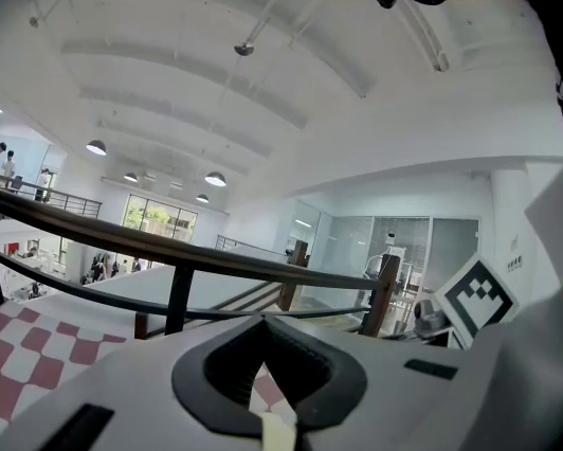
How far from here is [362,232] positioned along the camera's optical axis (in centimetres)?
366.3

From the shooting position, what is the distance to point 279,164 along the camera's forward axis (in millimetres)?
3709

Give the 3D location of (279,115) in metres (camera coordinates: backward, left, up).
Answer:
(-2.844, -0.012, 2.147)

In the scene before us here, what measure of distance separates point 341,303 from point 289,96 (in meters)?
4.388

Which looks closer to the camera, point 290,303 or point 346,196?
point 290,303

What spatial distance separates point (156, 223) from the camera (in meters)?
5.315

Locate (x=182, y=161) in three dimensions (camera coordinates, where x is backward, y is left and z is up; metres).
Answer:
(-4.906, 3.454, 2.369)

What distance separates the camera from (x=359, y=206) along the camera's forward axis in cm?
358.2

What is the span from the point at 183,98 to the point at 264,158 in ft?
8.214

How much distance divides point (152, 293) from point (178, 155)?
4.914m

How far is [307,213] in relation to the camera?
165.20 inches

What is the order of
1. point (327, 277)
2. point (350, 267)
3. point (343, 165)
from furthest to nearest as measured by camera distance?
point (350, 267), point (343, 165), point (327, 277)

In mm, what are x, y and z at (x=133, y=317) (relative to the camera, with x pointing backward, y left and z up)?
(-1263, 1764, -1089)

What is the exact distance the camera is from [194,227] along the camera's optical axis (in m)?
5.838

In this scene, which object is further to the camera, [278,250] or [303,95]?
[278,250]

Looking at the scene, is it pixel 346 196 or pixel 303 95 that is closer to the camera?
pixel 303 95

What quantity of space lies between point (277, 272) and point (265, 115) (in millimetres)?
3510

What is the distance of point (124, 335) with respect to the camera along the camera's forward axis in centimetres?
108.5

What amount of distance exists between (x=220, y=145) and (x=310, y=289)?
468.5 centimetres

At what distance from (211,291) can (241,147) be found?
3.804 metres

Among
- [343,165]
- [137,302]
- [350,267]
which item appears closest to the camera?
[137,302]

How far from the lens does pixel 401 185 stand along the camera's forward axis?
7.672 feet

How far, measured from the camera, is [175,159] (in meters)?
4.774
